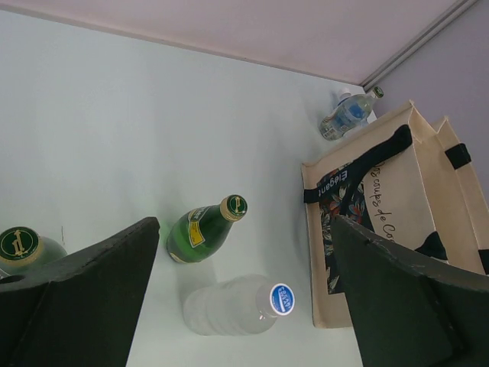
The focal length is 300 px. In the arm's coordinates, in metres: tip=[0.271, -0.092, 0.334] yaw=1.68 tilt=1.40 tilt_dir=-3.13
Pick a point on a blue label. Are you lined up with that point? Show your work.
Blue label: at (283, 296)
Spot straight below the gripper: (134, 300)
Gap right in the picture ≈ 0.107 m
Gap up in the picture ≈ -0.013 m
Picture right, in the arm's axes = (cos(yaw), sin(yaw)) = (cos(1.68), sin(1.68)) = (-0.109, 0.994)
Picture up, in the arm's axes = (-sin(yaw), cos(yaw)) = (-0.994, -0.109)
Move = gap right × picture right + gap up × picture up = 0.107 × (-0.109, 0.994) + (-0.013) × (-0.994, -0.109) = (0.001, 0.108) m
New position = tip + move = (0.271, -0.092) + (0.001, 0.108) = (0.272, 0.016) m
Length of the move = √(0.001² + 0.108²) = 0.108 m
Lined up (within 0.02 m)? 0.108 ≥ 0.02, so no
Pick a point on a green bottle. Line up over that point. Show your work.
Green bottle: at (201, 231)
Spot straight below the gripper: (134, 300)
Gap right in the picture ≈ 0.049 m
Gap up in the picture ≈ 0.070 m
Picture right, in the arm's axes = (cos(yaw), sin(yaw)) = (cos(1.68), sin(1.68)) = (-0.109, 0.994)
Picture up, in the arm's axes = (-sin(yaw), cos(yaw)) = (-0.994, -0.109)
Move = gap right × picture right + gap up × picture up = 0.049 × (-0.109, 0.994) + 0.070 × (-0.994, -0.109) = (-0.075, 0.041) m
New position = tip + move = (0.271, -0.092) + (-0.075, 0.041) = (0.196, -0.051) m
Length of the move = √((-0.075)² + 0.041²) = 0.085 m
Lined up before the move (within 0.02 m)? 0.085 ≥ 0.02, so no
